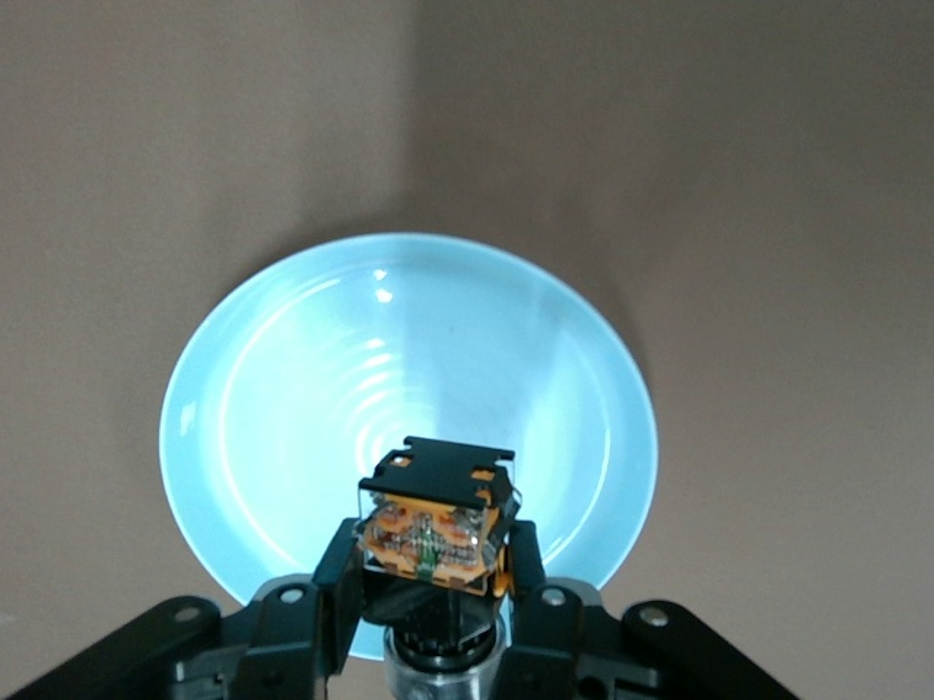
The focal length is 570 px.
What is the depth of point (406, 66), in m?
0.179
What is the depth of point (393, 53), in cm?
17.7
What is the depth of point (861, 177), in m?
0.193
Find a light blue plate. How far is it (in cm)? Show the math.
Location: (361, 343)
Opposite edges: (161, 424), (649, 402)
Span in pixels = sqrt((649 - 161)**2 + (424 - 402)**2) = 488 px
True span ~ 17.5 cm
Depth = focal length * true span / span in pixels = 570 * 17.5 / 488 = 20.4 cm
